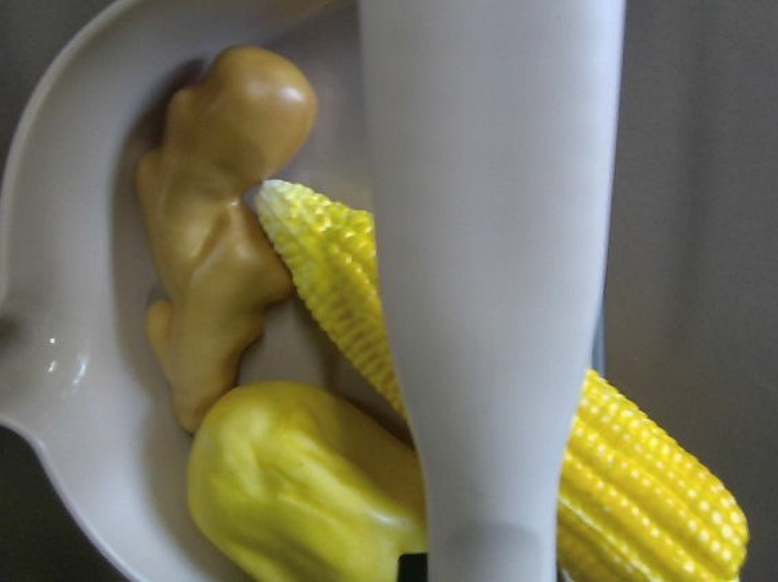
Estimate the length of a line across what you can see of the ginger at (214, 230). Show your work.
True size ≈ 13.4 cm
Opposite edges: (189, 430), (238, 47)
Size in pixels = √((238 - 189)² + (430 - 47)²) = 386 px
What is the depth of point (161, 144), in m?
0.22
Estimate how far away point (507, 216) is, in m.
0.10
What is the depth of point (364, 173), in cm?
21.8
